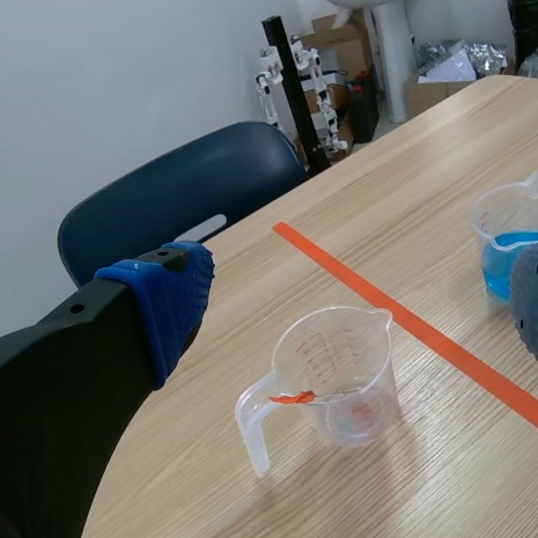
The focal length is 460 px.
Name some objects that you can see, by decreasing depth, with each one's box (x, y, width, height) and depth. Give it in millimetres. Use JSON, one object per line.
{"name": "cardboard box", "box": [301, 9, 72, 72], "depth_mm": 2411}
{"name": "cardboard box", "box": [302, 73, 46, 40], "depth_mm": 2376}
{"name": "cardboard box", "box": [294, 115, 60, 49], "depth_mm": 2326}
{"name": "cardboard box", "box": [405, 59, 110, 60], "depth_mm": 2298}
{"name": "dark blue chair", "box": [58, 123, 249, 164], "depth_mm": 819}
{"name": "clear plastic measuring cup", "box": [235, 307, 164, 170], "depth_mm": 408}

